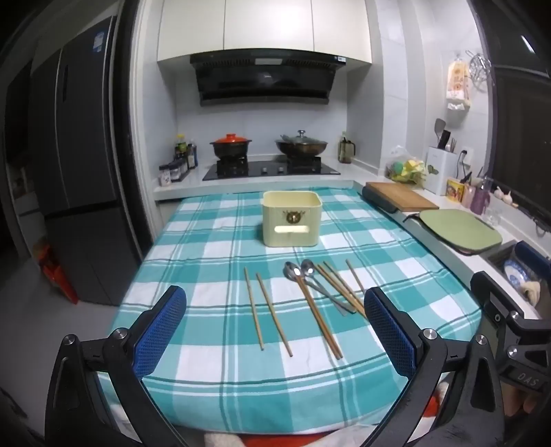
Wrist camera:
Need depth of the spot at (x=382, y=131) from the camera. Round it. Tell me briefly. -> Approximately 102 cm.
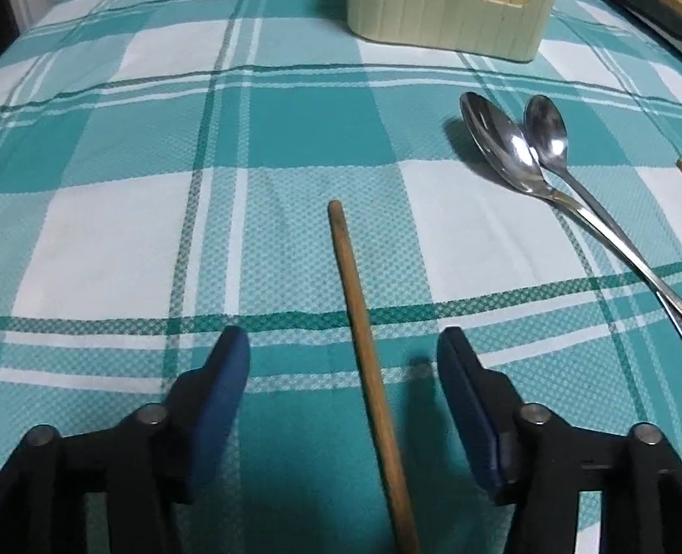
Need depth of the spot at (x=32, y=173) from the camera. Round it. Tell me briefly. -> Approximately 17 cm.
